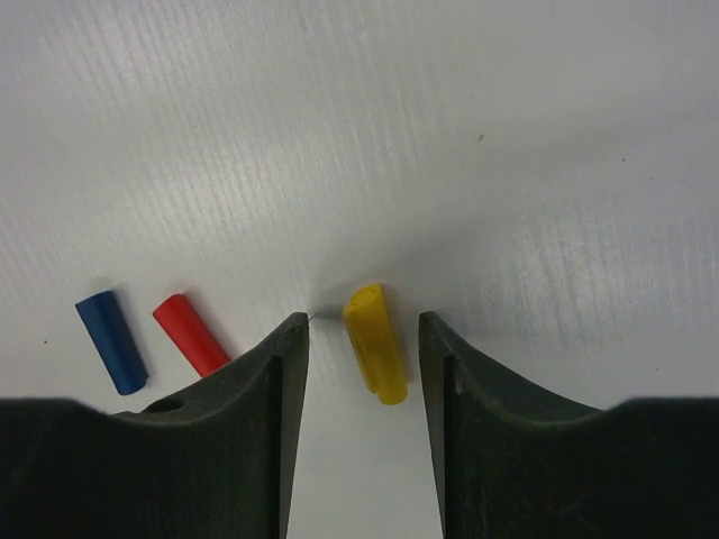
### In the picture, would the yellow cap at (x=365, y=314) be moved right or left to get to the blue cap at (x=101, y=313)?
Left

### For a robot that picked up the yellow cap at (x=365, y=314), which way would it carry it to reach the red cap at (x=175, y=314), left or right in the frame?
Left

